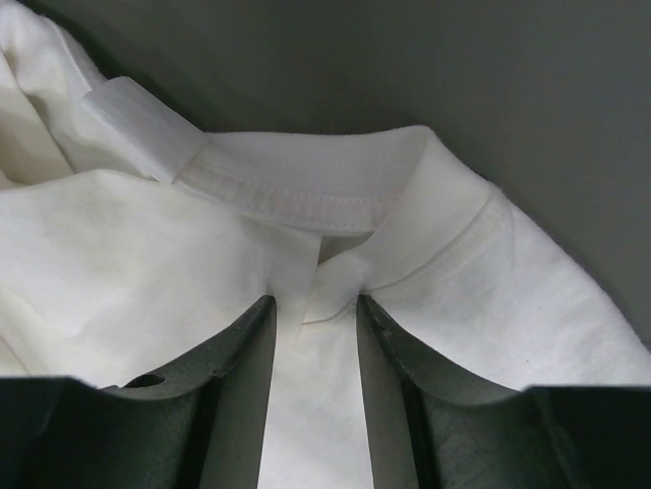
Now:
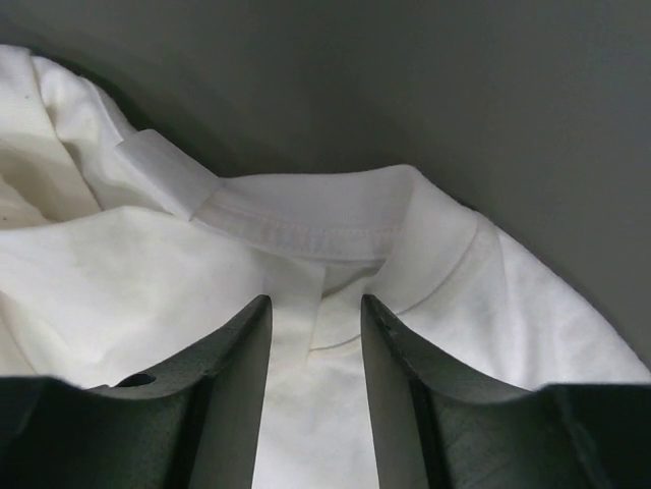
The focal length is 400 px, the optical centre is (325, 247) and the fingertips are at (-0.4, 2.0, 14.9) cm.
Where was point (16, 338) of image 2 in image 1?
out of view
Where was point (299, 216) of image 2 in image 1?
[295, 179]
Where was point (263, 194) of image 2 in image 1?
[255, 154]
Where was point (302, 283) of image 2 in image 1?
[296, 254]
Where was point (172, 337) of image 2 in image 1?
[155, 311]
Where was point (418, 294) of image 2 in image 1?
[412, 265]
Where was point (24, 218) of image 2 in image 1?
out of view
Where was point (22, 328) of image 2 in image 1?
out of view
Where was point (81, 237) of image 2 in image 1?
[50, 204]
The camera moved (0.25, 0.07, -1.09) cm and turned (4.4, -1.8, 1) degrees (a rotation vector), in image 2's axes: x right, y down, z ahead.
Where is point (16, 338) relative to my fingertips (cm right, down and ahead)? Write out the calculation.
Match in image 1: out of view, so can't triangulate
Depth ≈ 19.2 cm
Right of the camera ≈ -15.1 cm
Down from the camera ≈ 4.4 cm
From the fingertips = (right, down, depth) - fingertips = (-15.1, 4.4, 19.2) - (-0.4, 2.0, 14.9) = (-14.7, 2.4, 4.3) cm
Between the fingers? no
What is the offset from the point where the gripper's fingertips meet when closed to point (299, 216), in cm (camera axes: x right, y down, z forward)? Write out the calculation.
Match in image 1: (295, 179)
Lens distortion: small
Corrected for the turn = (295, 179) rotated by (-4.4, 1.8, -1) degrees = (307, 211)
Parallax in x = 307 - 299 = 8 px, too small to triangulate
Depth ≈ 13.0 cm
Right of the camera = (x - centre x) * depth / focal length = (299 - 325) * 13.0 / 400 = -0.8 cm
Down from the camera = (y - centre y) * depth / focal length = (216 - 247) * 13.0 / 400 = -1.0 cm
From the fingertips = (right, down, depth) - fingertips = (-0.8, -1.0, 13.0) - (-0.4, 2.0, 14.9) = (-0.4, -3.0, -1.9) cm
Between the fingers? no
